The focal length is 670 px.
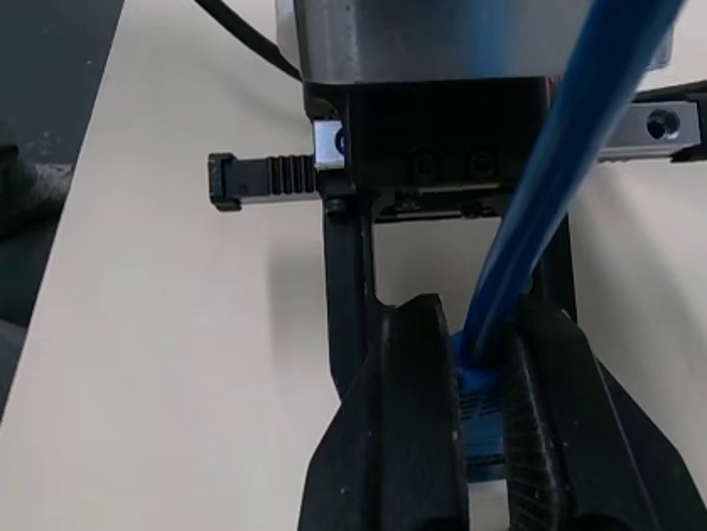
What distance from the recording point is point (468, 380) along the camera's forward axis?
0.09 metres

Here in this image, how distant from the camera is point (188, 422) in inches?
6.56

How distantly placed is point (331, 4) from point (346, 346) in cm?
6.9

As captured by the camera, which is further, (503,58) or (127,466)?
(127,466)

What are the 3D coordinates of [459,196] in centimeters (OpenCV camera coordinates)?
(2.1, -1.3, 12.8)

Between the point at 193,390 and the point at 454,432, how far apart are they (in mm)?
117

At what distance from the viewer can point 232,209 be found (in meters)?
0.15

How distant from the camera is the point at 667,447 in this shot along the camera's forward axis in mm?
65

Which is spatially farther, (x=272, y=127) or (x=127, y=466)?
(x=272, y=127)

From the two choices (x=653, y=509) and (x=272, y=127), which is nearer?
(x=653, y=509)

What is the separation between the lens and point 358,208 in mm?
126

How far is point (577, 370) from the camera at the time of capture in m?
0.07

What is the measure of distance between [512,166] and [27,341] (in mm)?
138

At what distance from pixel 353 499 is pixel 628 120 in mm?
89

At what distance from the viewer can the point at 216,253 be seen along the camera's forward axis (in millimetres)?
193

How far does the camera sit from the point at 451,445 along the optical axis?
2.55 inches

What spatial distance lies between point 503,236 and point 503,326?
0.045ft

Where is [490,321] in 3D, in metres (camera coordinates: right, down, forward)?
(0.016, 0.007, 0.079)

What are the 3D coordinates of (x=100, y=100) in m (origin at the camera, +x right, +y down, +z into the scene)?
(-0.088, -0.058, 0.237)

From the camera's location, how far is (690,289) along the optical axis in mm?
172

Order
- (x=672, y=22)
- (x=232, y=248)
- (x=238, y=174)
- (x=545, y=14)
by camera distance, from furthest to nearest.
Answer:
1. (x=232, y=248)
2. (x=238, y=174)
3. (x=545, y=14)
4. (x=672, y=22)

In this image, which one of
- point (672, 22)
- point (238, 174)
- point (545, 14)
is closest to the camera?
point (672, 22)

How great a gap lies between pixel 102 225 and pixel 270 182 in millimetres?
85
